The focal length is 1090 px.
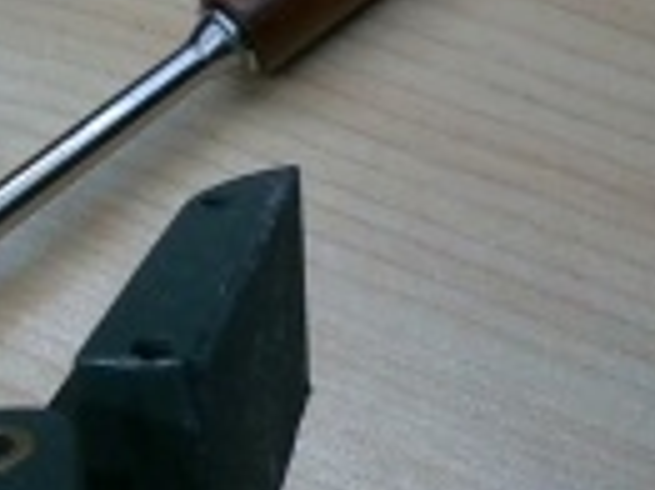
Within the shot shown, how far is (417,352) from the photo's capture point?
0.158 meters

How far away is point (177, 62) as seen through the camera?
0.568 feet

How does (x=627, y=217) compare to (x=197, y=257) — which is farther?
(x=627, y=217)

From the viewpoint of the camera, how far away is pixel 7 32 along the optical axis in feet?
0.655

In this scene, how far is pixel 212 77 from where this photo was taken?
0.187m

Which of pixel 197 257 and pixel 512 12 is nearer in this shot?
pixel 197 257

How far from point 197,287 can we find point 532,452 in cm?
8.2

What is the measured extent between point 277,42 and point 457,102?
0.101ft

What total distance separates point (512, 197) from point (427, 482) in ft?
0.152

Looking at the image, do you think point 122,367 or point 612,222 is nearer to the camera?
point 122,367

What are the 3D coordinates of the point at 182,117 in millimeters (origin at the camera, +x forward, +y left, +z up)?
(185, 23, 21)

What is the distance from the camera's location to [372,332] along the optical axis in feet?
0.528

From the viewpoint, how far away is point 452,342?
0.158 metres

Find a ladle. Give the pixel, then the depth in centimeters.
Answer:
[182,67], 17.3 centimeters

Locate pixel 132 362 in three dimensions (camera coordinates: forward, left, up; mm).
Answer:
(71, 12, -7)

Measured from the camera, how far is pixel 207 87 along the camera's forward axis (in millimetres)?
187

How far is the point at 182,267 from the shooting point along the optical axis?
0.272 ft
